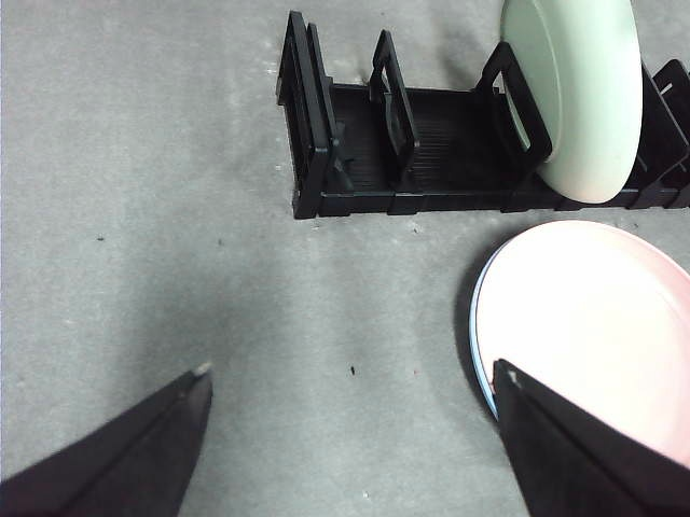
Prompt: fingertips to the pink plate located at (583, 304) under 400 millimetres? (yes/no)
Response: Yes.

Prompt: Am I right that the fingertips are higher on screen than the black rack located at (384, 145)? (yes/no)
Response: No.

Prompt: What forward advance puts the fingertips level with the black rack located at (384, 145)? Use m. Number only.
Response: 0.292

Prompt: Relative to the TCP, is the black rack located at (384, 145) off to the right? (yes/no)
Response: Yes.

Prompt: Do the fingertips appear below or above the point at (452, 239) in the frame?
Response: Below.

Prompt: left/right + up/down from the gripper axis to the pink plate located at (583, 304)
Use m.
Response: 0.179 right / 0.097 down

